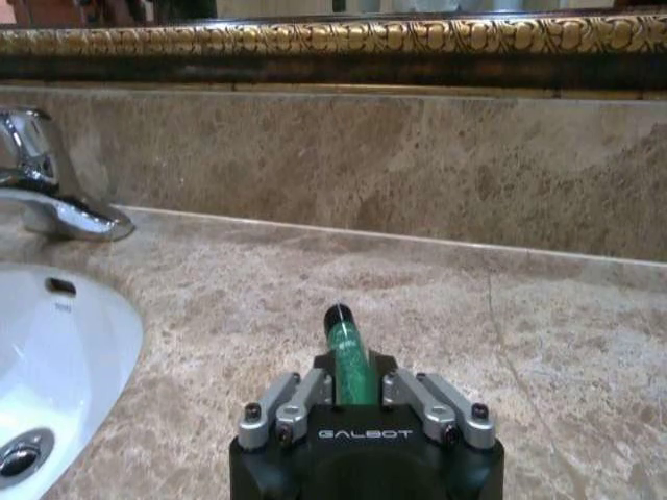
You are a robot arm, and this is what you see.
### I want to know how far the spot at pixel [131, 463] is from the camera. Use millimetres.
199

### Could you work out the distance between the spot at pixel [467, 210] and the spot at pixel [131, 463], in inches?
13.8

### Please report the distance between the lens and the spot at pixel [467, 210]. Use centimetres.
38.2

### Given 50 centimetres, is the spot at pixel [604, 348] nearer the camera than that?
Yes.

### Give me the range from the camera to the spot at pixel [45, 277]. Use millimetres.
402

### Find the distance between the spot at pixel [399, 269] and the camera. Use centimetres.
35.6

